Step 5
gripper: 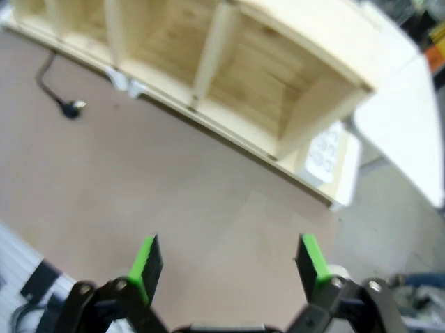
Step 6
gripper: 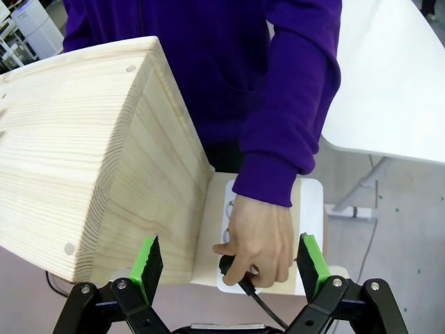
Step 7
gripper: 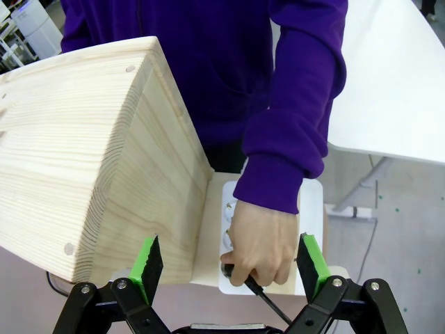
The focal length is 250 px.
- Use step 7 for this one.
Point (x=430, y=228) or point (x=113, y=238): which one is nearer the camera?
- point (x=113, y=238)
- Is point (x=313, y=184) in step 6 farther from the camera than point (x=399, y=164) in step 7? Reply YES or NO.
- NO
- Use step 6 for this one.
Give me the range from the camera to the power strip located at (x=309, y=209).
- about 40.7 cm
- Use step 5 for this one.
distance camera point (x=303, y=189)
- about 58.0 cm
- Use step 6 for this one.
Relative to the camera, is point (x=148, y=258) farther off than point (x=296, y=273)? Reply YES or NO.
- NO
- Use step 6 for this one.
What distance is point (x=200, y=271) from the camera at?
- about 38.8 cm
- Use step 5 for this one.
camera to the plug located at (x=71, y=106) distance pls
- about 45.9 cm
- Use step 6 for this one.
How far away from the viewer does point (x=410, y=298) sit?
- about 101.9 cm
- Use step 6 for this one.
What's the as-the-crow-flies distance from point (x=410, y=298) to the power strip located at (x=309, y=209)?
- about 129.4 cm
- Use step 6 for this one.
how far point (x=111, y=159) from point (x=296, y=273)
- about 33.2 cm
